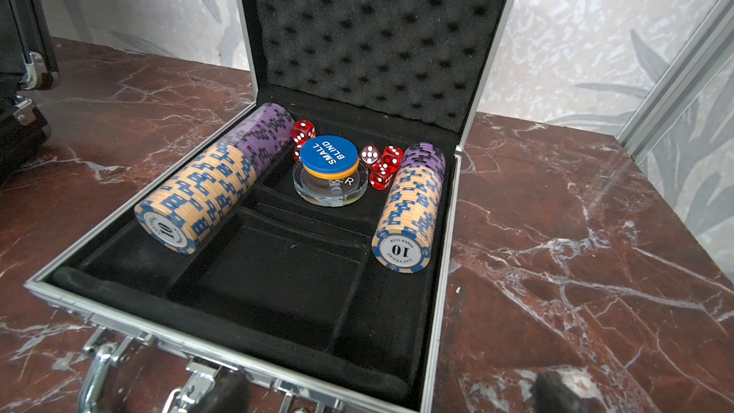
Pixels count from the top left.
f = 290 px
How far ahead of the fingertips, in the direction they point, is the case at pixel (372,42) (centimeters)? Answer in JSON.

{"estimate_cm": 21.3}

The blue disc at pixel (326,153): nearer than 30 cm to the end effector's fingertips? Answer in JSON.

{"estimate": true}

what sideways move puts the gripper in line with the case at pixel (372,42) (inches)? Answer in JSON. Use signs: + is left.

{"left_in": 0.6}

